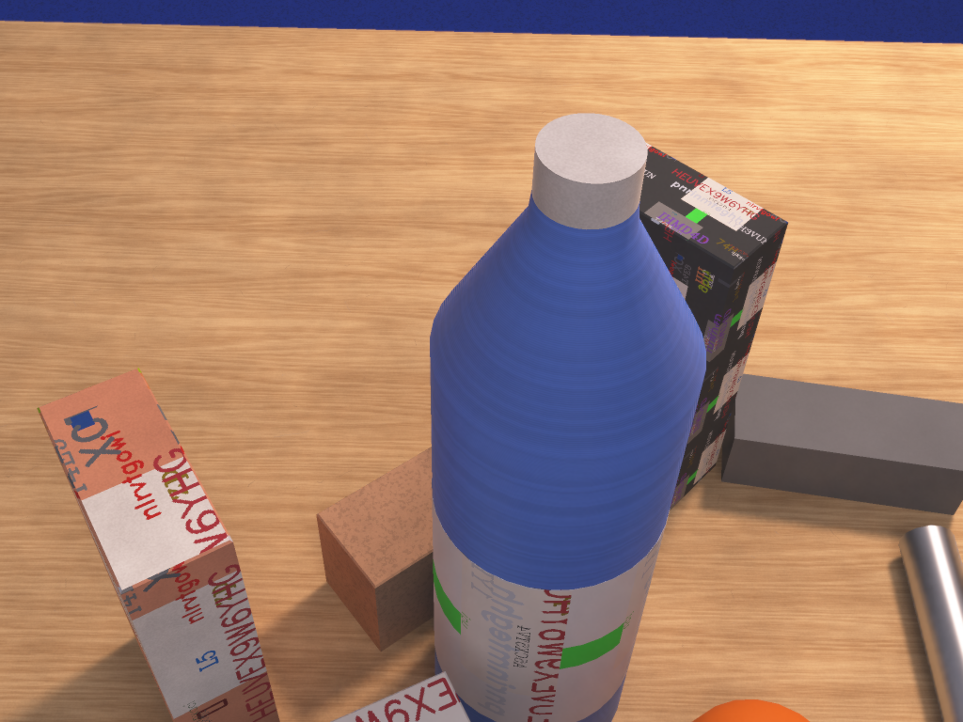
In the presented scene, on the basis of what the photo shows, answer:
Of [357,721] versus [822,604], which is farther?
[822,604]

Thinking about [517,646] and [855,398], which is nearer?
[517,646]

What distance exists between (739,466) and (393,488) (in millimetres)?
190

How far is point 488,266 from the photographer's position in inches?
13.31

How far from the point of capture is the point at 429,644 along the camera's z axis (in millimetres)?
547

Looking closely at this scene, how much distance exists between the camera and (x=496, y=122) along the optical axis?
2.680ft

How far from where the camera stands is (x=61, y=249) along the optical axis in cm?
72.1

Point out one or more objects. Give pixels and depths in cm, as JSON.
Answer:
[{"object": "block", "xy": [845, 444], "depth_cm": 58.5}]

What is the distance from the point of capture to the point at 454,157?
79.0 cm

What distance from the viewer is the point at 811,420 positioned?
23.40 inches

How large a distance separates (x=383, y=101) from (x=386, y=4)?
1.823 meters

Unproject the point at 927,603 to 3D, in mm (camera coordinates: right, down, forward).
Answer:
(213, 116, 545)

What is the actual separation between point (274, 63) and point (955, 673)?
62.2cm

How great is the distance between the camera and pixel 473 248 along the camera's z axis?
73.0cm

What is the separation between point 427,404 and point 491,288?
31.7cm

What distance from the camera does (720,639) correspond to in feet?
1.813

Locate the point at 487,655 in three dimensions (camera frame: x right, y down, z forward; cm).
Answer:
(0.2, 11.4, 44.2)

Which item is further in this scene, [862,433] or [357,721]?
[862,433]
